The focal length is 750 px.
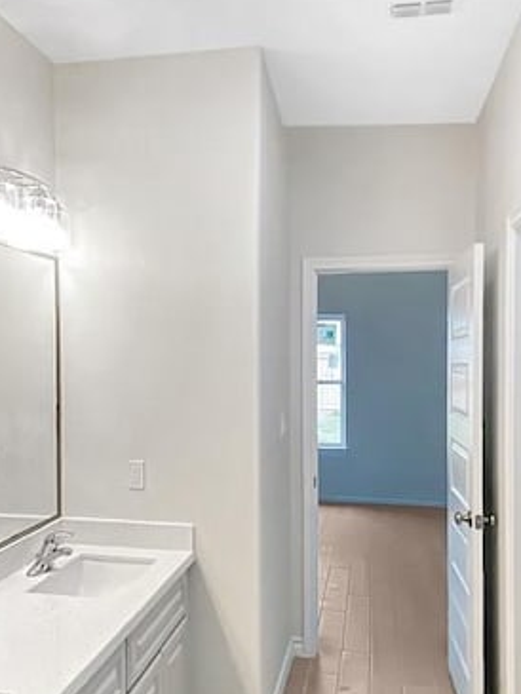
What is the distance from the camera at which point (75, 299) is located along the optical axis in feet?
9.94

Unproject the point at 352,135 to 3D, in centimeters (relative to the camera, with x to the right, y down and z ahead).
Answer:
(46, -105, 398)

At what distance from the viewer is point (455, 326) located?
3.78 m

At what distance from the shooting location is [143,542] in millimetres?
2899

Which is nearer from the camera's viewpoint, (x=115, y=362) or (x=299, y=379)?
(x=115, y=362)

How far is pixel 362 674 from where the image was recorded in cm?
373

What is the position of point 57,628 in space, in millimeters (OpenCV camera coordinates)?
(-594, 827, 2075)

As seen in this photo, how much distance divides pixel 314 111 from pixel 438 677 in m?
2.88

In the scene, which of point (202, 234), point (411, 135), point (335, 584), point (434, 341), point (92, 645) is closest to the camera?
point (92, 645)

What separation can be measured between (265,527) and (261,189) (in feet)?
4.39

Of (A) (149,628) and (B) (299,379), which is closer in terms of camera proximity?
(A) (149,628)

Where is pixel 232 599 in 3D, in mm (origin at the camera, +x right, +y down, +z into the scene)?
(-112, 1003, 2841)

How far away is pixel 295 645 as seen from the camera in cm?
390

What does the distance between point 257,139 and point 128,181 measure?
0.53 m

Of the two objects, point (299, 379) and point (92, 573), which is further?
point (299, 379)

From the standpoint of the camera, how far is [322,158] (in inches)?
157

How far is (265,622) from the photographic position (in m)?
2.96

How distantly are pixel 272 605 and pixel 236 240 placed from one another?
1.57 m

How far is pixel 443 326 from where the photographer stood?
331 inches

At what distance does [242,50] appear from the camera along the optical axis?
2.96 metres

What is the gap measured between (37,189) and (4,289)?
38 cm

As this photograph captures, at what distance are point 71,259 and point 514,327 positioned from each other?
175 cm

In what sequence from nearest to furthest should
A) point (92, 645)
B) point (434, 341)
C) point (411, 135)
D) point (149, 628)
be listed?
point (92, 645) < point (149, 628) < point (411, 135) < point (434, 341)
